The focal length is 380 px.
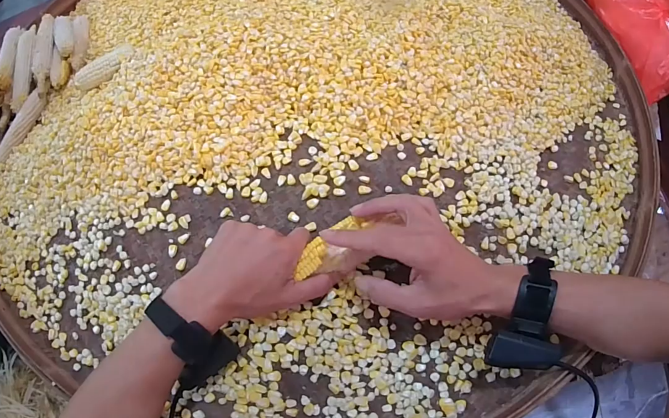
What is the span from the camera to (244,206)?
445mm

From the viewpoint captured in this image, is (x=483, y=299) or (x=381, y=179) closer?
(x=483, y=299)

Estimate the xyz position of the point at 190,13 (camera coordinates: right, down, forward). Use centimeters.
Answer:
(-25.4, -33.8, 56.6)

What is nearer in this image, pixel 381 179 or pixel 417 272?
pixel 417 272

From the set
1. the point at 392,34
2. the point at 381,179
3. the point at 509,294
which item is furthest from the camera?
the point at 392,34

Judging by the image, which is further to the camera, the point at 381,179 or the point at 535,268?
the point at 381,179

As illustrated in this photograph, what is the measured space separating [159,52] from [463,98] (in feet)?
1.488

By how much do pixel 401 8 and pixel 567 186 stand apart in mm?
381

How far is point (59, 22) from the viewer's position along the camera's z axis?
21.93 inches

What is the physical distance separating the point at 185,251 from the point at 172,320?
13.2cm

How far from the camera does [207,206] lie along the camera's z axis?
1.455 feet

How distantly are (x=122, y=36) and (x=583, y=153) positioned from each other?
0.802 meters

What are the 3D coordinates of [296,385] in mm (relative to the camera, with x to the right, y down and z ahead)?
(-38, 186, 364)

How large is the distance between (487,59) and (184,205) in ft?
1.548

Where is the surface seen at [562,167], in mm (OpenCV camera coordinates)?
(313, -48, 451)

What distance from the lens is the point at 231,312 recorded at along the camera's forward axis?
336 millimetres

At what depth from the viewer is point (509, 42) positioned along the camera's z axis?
0.502 meters

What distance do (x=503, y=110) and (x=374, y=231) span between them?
0.308 meters

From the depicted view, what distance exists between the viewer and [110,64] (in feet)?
1.704

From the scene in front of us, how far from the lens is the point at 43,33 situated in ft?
1.747

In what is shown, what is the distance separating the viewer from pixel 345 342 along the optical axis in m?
0.377

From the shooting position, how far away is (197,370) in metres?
0.331

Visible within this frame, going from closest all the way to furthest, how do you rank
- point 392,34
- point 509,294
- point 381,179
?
point 509,294 → point 381,179 → point 392,34
